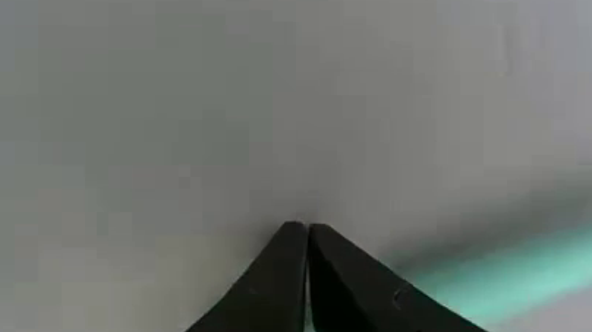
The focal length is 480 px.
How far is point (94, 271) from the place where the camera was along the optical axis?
10.7 centimetres

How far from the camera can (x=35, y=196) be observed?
0.325ft

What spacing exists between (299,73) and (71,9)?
4.6 cm

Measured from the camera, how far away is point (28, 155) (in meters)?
0.096

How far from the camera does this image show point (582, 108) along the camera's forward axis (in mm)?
114

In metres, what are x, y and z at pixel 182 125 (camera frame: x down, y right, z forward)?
(-0.009, -0.024, 0.099)

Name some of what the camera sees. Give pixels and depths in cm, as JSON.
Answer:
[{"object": "handle", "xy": [544, 272], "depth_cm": 12.5}]

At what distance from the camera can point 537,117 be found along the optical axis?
0.113 m

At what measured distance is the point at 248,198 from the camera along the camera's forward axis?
0.108 metres

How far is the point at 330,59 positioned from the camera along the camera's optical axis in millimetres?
100

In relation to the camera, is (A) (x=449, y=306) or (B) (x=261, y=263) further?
(A) (x=449, y=306)

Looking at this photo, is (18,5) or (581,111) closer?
(18,5)

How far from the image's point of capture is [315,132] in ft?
0.345

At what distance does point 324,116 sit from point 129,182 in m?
0.045

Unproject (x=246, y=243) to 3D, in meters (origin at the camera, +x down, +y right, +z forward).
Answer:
(0.018, -0.012, 0.111)

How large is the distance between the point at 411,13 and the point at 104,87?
0.064 meters
